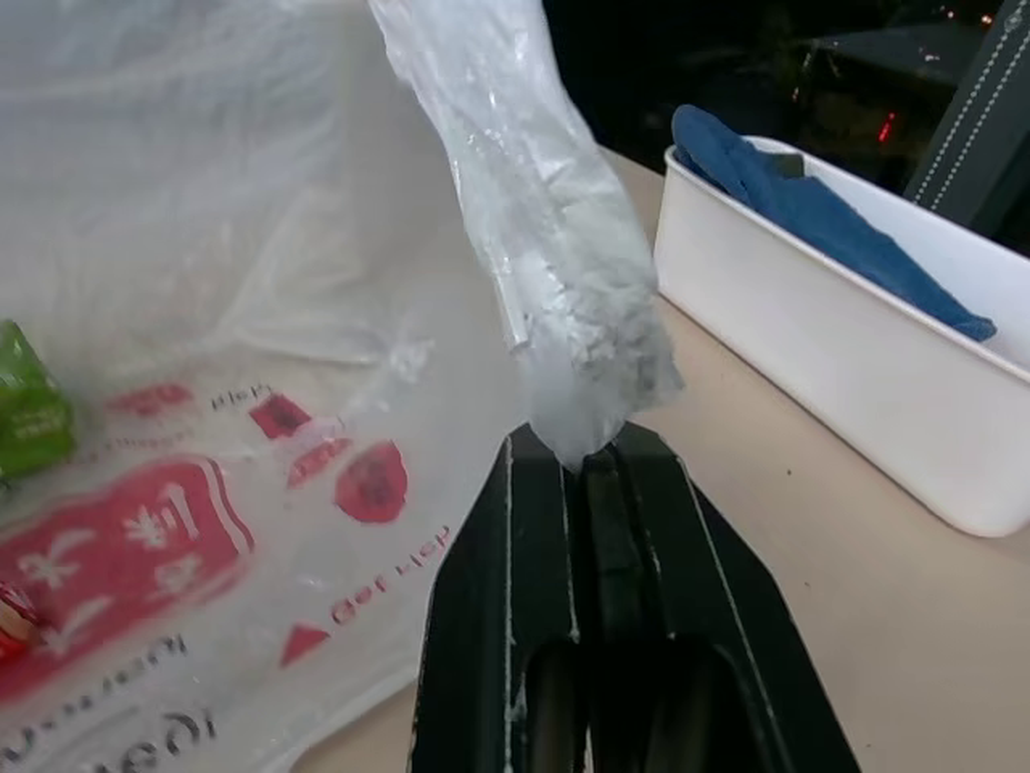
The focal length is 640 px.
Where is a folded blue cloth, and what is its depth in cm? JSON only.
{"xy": [807, 203], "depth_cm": 35.4}
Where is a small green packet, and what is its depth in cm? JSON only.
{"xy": [28, 405], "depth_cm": 24.7}
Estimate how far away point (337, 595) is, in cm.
22.4
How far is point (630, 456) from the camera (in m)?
0.07
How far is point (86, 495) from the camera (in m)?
0.25
